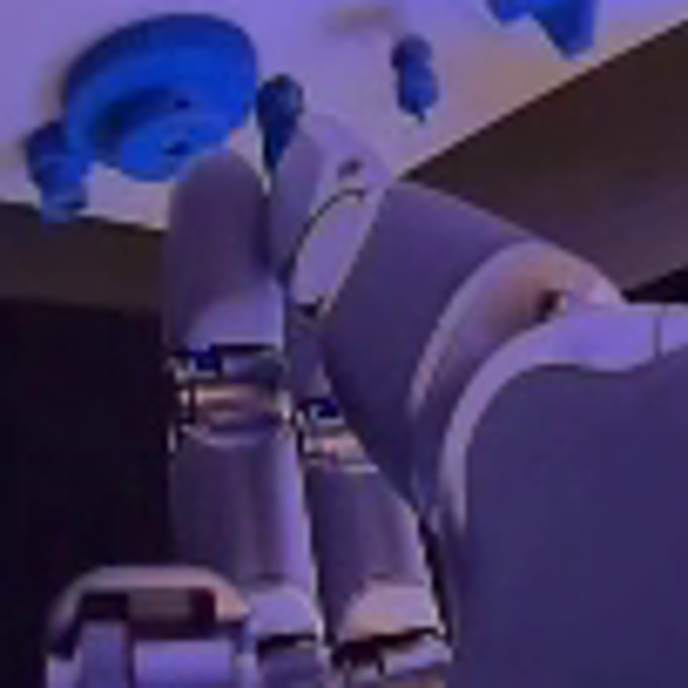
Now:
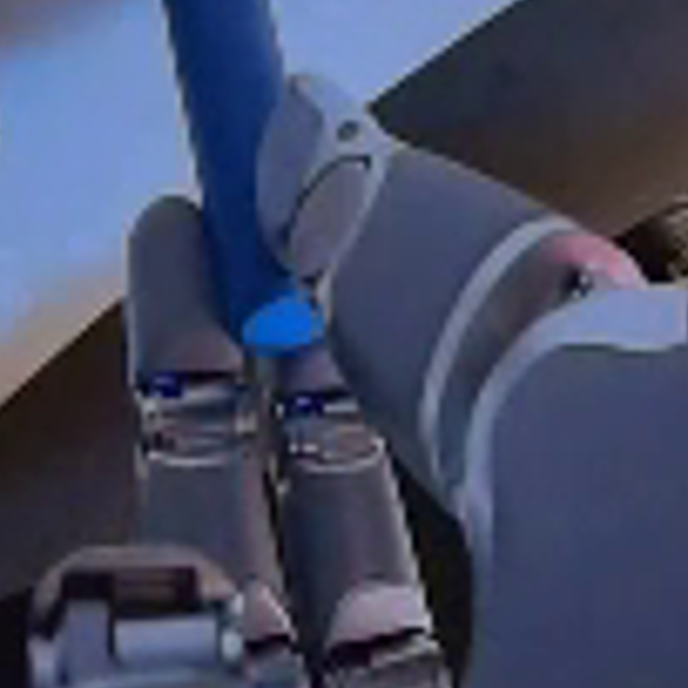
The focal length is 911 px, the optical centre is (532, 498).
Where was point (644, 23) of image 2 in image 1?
out of view
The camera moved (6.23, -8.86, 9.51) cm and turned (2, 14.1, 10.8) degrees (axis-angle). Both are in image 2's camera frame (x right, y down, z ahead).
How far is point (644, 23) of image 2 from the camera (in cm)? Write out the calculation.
Match in image 1: out of view, so can't triangulate
Estimated depth ≈ 29.4 cm
